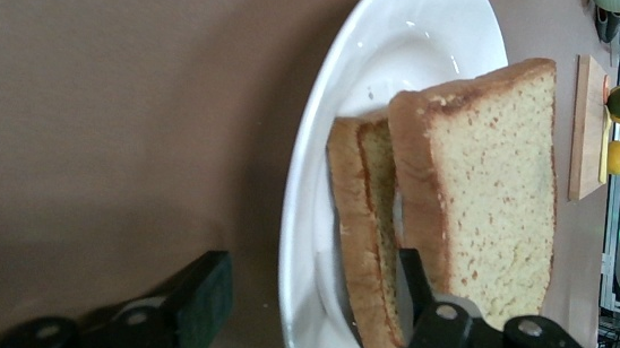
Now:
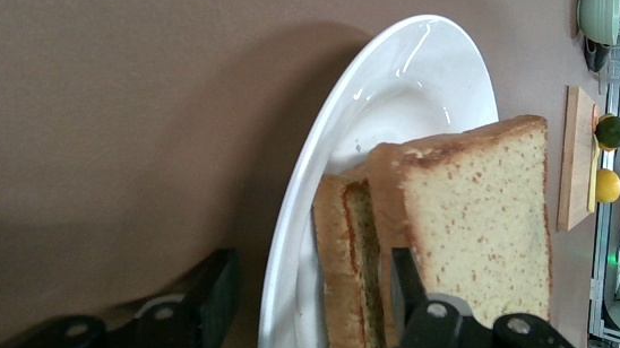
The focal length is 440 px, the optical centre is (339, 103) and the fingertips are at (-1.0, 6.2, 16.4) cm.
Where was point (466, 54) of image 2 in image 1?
[474, 1]
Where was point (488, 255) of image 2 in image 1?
[503, 198]
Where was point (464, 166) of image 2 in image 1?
[482, 112]
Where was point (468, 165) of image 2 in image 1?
[486, 111]
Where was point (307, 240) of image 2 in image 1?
[322, 185]
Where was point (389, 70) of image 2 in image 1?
[395, 15]
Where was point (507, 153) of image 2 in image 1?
[520, 97]
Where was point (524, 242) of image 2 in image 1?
[534, 183]
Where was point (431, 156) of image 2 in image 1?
[454, 103]
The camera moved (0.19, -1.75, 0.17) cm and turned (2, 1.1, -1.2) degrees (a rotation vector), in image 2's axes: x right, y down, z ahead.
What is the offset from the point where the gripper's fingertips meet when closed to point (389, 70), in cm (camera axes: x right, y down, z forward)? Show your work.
Same point in image 1: (395, 15)
Lens distortion: small
With the camera's turn undone = (395, 15) rotated by (-2, -1.1, 1.2) degrees = (388, 32)
Shift in y = 32 − 70 = -38 px
Pixels from centre = 32 − 103 = -71 px
Depth = (focal length × move down − pixels from centre × move ahead) / shift = (440 × (-1.75) − (-71) × 0.17) / (-38) = (-770 − (-12.07)) / (-38) = -757.93 / (-38) = 19.9 cm
Right of the camera = (x − centre x) × depth / focal length = (389 − 339) × 19.9 / 440 = 2.3 cm
Down from the camera = (y − centre y) × depth / focal length = (70 − 103) × 19.9 / 440 = -1.5 cm
From the fingertips = (right, down, depth) − fingertips = (2.3, -1.5, 19.9) − (-1.0, 6.2, 16.4) = (3.3, -7.7, 3.5) cm
Would closing now pinch that exact spot? no
